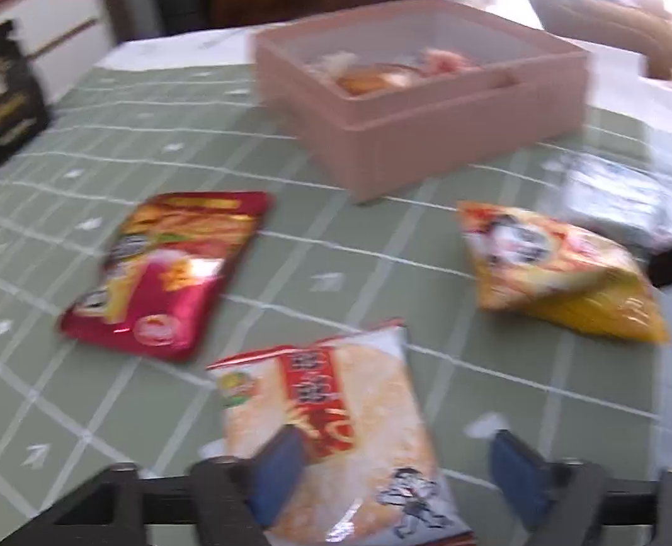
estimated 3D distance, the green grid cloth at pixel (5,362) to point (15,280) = 8.0 cm
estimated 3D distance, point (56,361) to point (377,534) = 20.6 cm
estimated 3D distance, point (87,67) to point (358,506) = 158.2 cm
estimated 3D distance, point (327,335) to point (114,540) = 16.3 cm
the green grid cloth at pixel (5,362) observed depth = 24.0 cm
